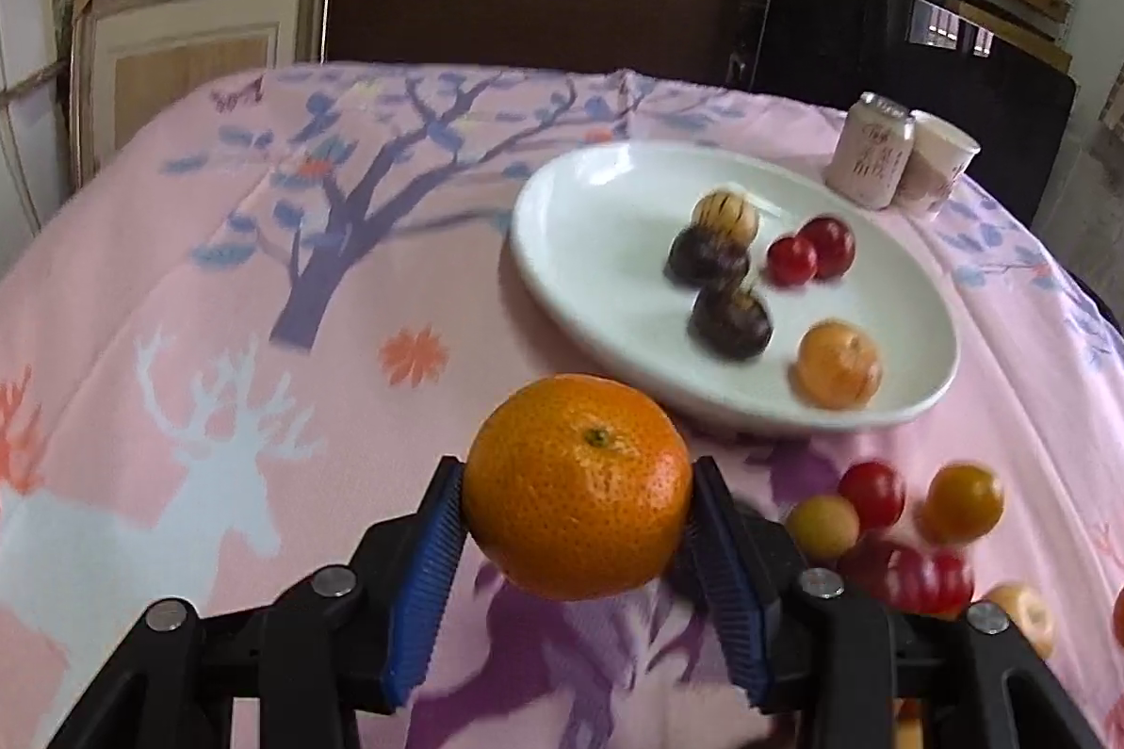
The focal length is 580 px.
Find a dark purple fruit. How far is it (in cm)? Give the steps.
Location: (702, 259)
Edge pixels: (670, 248), (746, 274)
Span in pixels = √((746 - 670)² + (274 - 248)²) = 80 px
Physical span ≈ 4.3 cm
Depth = focal length · physical span / span in pixels = 580 · 4.3 / 80 = 31.2 cm
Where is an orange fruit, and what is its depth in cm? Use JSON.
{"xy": [576, 472], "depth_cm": 9.8}
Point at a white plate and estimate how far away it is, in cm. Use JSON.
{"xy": [596, 220], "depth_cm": 33.7}
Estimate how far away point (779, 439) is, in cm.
24.5
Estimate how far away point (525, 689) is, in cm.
15.3
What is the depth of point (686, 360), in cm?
26.5
